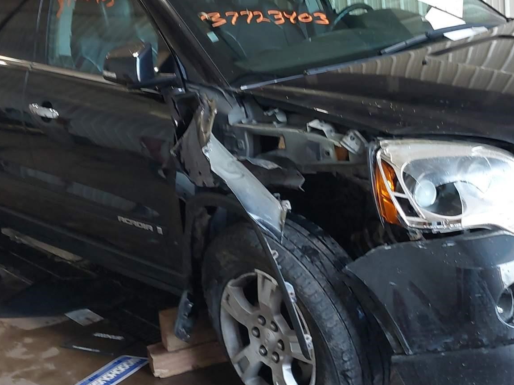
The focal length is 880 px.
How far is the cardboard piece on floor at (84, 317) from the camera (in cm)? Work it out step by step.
Opposite edges: (65, 316), (103, 319)
Physical span ≈ 18.4 cm
Apparent span = sqrt((103 - 65)^2 + (319 - 316)^2) = 38 px
Distance = focal length * physical span / apparent span = 880 * 18.4 / 38 = 426.1 cm
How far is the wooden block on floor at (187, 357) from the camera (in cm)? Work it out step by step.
Opposite edges: (149, 365), (224, 350)
Physical span ≈ 30.6 cm
Apparent span = sqrt((224 - 149)^2 + (365 - 350)^2) = 76 px
Distance = focal length * physical span / apparent span = 880 * 30.6 / 76 = 354.3 cm
